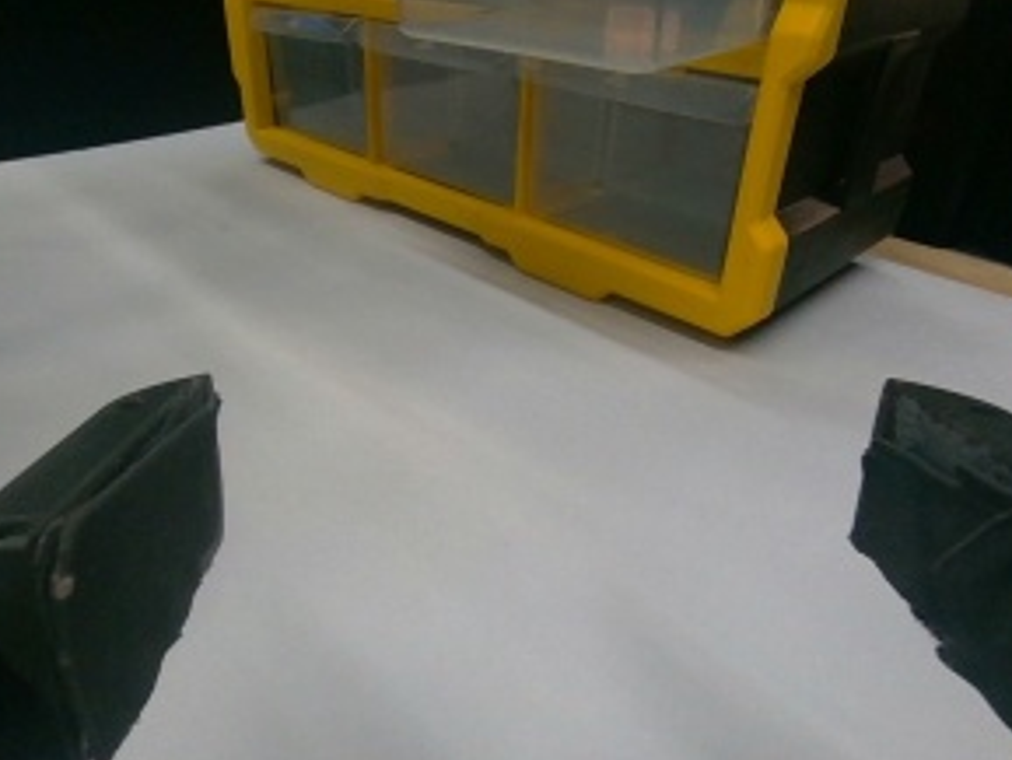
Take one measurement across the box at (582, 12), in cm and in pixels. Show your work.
Actual span: about 13.3 cm
Edges: (404, 12), (772, 12)
Apparent span = 772 - 404 = 368 px
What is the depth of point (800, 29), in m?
0.256
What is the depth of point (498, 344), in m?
0.326
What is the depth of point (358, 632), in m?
0.198
